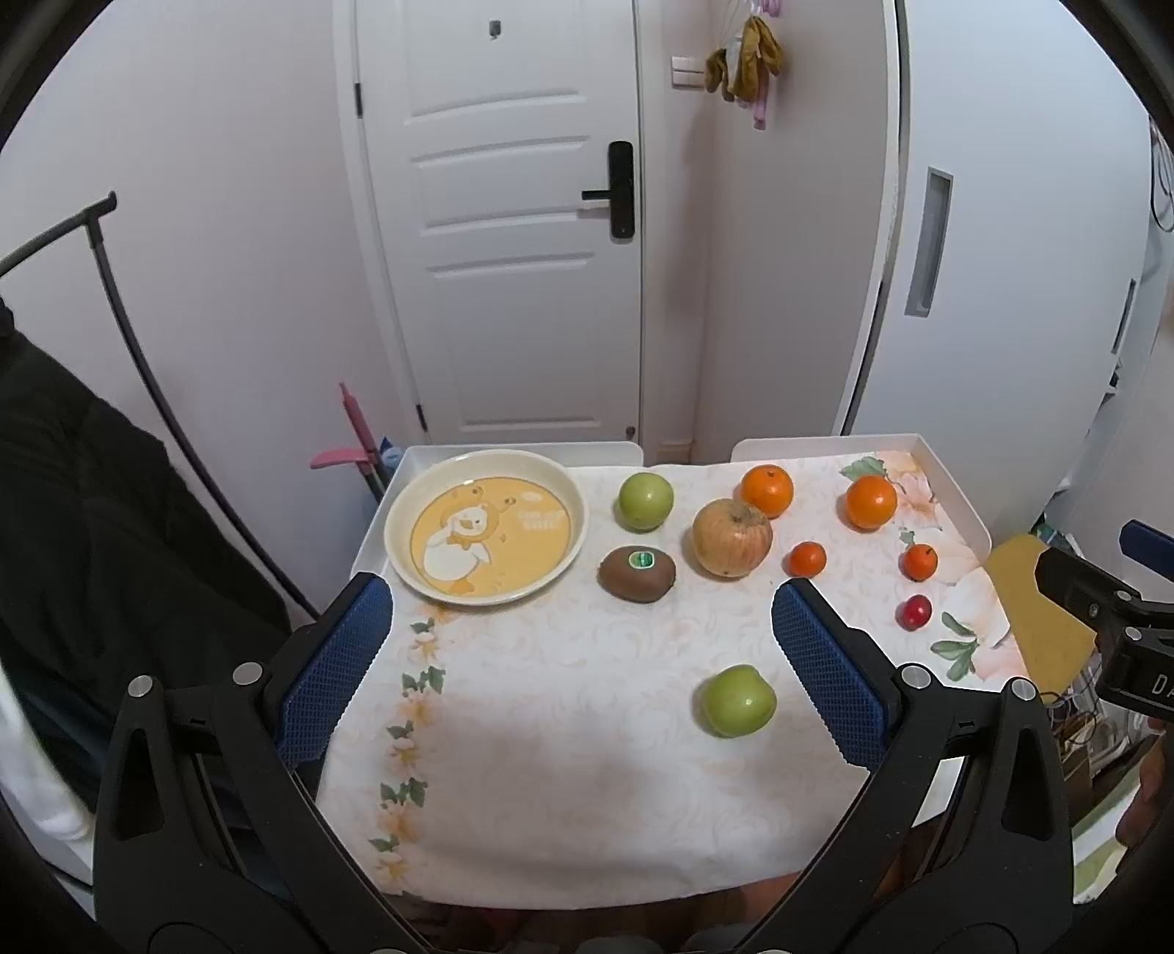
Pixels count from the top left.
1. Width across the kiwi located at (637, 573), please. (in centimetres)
approx. 6.5 centimetres
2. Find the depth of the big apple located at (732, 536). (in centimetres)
approx. 35.3 centimetres
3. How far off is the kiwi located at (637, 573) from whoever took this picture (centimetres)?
approx. 35.9 centimetres
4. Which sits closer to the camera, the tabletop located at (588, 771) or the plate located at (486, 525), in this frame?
the tabletop
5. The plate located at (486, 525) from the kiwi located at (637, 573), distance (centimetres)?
approx. 16.6 centimetres
